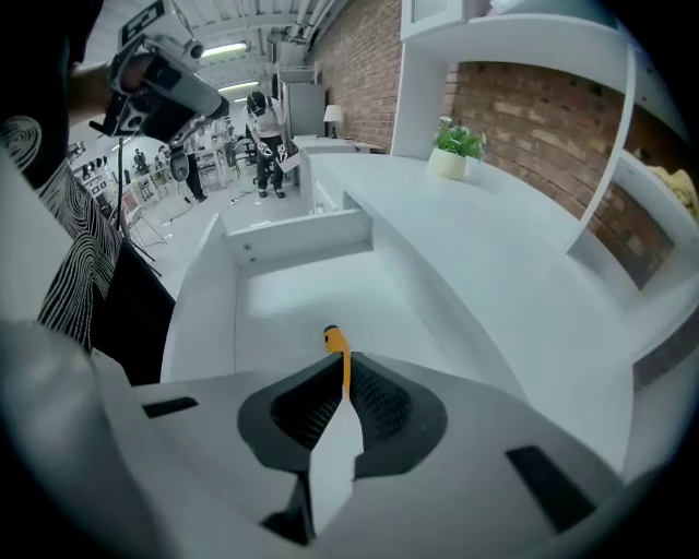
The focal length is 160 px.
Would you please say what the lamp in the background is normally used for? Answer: A lamp is normally used to give light.
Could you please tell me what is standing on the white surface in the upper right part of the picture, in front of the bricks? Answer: It is a green potted plant with small white flowers.
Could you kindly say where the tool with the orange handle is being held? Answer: Between the gripper's jaws.
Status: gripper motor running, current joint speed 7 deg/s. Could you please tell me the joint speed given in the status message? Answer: 7 deg/s
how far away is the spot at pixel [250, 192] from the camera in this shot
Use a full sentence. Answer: The camera is separated from the spot at pixel [250, 192] by 228.6 centimetres.
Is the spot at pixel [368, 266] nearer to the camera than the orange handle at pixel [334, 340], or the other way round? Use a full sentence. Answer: For the orange handle at pixel [334, 340] versus the spot at pixel [368, 266], closer to the camera is the orange handle at pixel [334, 340].
